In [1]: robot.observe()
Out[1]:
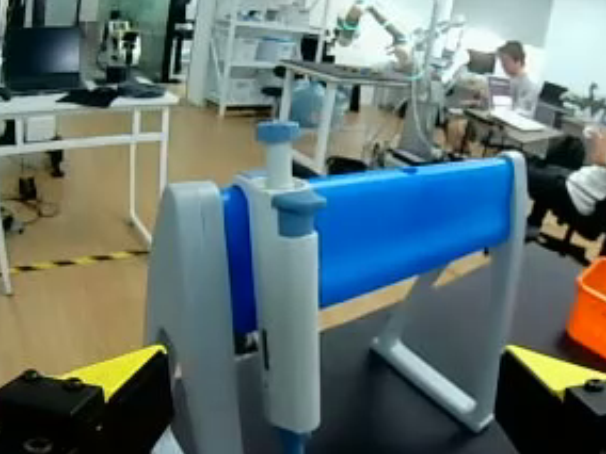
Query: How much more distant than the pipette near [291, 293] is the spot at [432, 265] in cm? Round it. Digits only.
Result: 11
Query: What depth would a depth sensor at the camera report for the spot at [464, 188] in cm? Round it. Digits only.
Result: 30
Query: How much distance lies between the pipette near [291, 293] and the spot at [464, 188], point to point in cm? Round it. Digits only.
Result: 17
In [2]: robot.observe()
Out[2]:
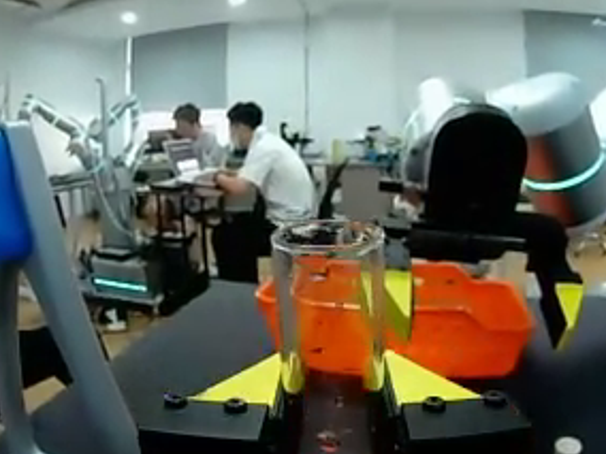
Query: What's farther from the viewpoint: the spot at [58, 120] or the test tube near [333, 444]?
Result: spot at [58, 120]
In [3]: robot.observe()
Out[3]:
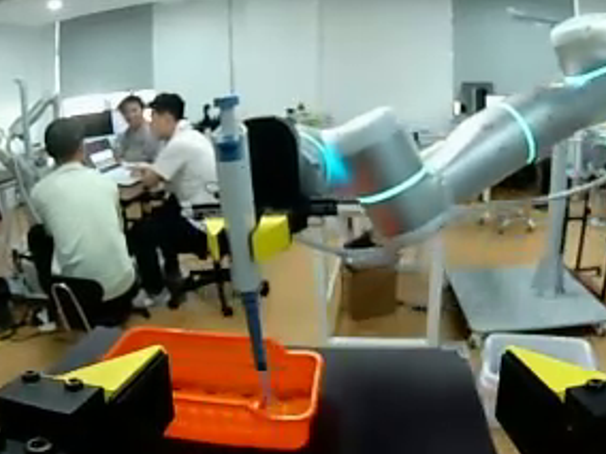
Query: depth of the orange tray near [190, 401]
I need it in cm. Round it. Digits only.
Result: 50
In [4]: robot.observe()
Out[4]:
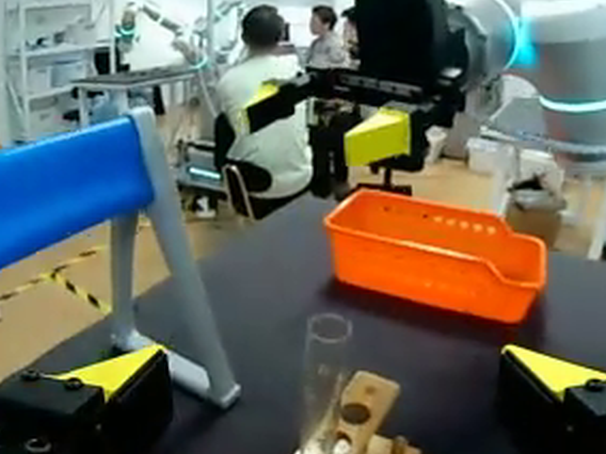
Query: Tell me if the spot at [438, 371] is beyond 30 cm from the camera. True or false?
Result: true
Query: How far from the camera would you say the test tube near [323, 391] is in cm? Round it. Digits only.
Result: 21
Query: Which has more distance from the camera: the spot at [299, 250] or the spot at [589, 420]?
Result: spot at [299, 250]
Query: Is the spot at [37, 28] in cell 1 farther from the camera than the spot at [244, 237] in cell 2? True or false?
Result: false
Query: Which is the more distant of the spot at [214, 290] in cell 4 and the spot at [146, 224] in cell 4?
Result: spot at [146, 224] in cell 4
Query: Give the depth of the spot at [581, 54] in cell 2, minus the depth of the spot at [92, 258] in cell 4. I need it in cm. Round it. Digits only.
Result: 229
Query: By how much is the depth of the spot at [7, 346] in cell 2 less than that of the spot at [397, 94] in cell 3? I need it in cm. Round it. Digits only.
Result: 480
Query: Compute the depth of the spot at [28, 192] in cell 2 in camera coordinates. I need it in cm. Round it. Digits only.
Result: 21
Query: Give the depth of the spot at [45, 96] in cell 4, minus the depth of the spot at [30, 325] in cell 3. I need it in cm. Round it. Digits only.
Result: 143
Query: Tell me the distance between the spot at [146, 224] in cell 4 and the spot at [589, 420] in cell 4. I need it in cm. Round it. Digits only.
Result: 267
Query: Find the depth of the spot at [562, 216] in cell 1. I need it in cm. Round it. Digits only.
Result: 226
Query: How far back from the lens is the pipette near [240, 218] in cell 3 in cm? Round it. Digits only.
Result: 33
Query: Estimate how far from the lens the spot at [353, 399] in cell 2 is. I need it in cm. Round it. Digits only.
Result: 9
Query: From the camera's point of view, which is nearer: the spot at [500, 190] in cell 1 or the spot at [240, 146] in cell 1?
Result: spot at [500, 190] in cell 1
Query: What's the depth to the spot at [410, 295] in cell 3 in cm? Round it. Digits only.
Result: 263
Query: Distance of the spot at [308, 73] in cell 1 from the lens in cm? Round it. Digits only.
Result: 309
